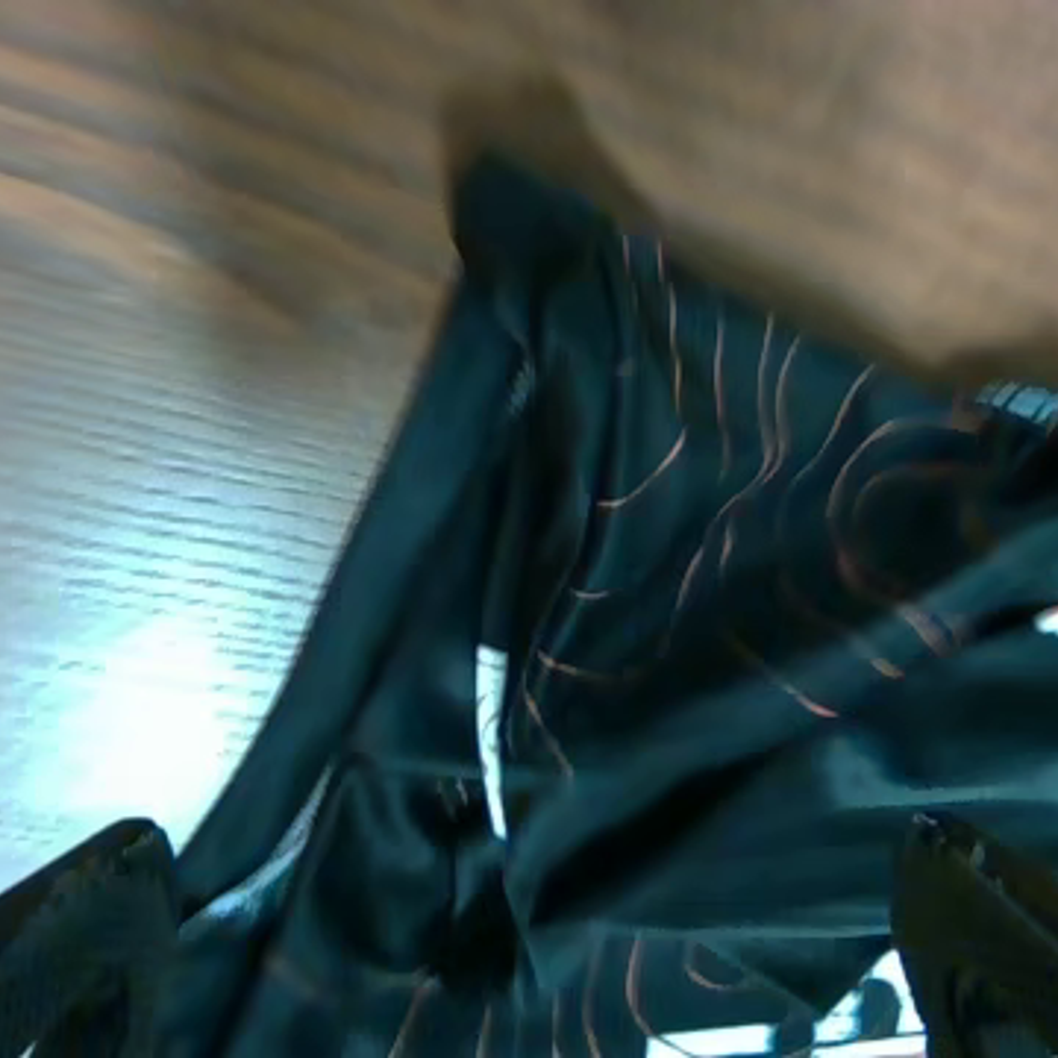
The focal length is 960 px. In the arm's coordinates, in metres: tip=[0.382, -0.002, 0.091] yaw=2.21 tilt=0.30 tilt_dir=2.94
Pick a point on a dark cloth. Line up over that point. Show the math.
Dark cloth: at (753, 539)
Going straight down, the gripper lands at: (420, 575)
Gap right in the picture: about 0.062 m
Gap up in the picture: about 0.009 m
Picture right, in the arm's axes = (cos(yaw), sin(yaw)) = (cos(2.21), sin(2.21)) = (-0.597, 0.803)
Picture up, in the arm's axes = (-sin(yaw), cos(yaw)) = (-0.803, -0.597)
Move = gap right * picture right + gap up * picture up = 0.062 * (-0.597, 0.803) + 0.009 * (-0.803, -0.597) = (-0.044, 0.044) m
New position = tip + move = (0.382, -0.002) + (-0.044, 0.044) = (0.338, 0.042) m
Length of the move = sqrt((-0.044)^2 + 0.044^2) = 0.062 m
Lined up to begin with (within 0.02 m)? 0.062 >= 0.02, so no
